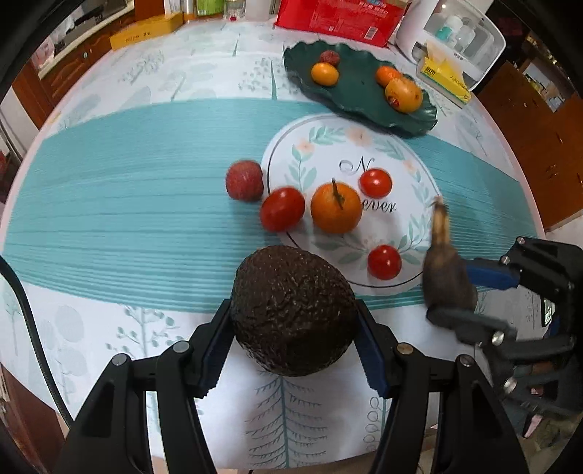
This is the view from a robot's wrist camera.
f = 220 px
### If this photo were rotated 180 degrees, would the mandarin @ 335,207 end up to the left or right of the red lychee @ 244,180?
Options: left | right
left

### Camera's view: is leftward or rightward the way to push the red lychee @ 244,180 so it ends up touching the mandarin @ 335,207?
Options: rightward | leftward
rightward

